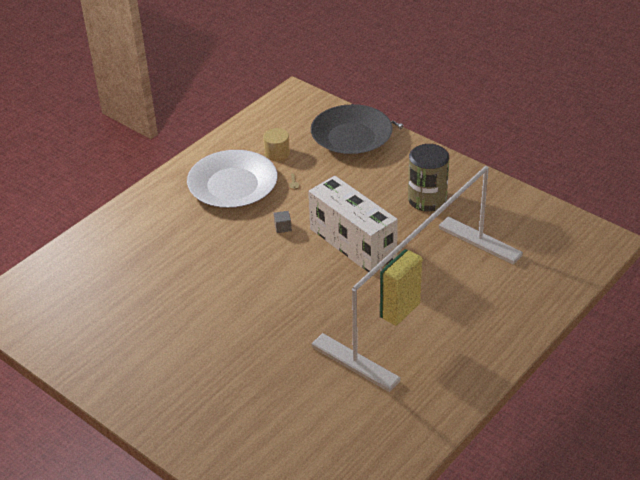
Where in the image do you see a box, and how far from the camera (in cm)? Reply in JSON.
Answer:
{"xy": [352, 223], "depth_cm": 200.4}

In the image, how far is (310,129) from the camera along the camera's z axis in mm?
2318

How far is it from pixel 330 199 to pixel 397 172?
0.807ft

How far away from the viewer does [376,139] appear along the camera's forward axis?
2.32m

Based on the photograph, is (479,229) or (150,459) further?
(479,229)

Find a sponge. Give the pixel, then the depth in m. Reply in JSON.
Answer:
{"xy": [400, 287], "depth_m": 1.816}

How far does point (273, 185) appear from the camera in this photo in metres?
2.20

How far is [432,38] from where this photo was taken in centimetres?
400.3

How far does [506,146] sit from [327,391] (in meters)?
1.86

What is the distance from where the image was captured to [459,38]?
3998 mm

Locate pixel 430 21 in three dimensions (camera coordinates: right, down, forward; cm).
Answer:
(39.1, -77.4, 408.5)

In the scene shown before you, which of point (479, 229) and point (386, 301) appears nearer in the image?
point (386, 301)

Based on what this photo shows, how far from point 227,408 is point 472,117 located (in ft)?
6.71

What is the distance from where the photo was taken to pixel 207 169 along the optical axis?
7.398ft

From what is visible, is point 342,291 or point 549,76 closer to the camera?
point 342,291

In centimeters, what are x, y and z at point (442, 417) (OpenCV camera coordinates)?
(19.1, 27.6, 179.7)

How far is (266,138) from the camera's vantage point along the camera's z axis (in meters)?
2.27

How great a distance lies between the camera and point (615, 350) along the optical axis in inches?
114.54

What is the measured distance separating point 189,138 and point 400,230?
162.3 cm
